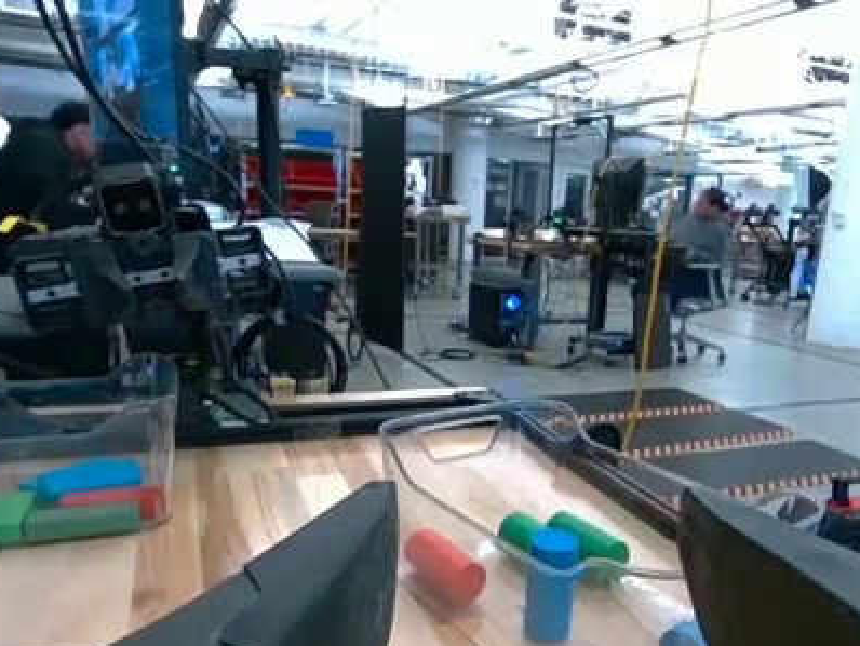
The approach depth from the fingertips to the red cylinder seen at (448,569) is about twelve inches.
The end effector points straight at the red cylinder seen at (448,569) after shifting one inch to the left and nine inches down.
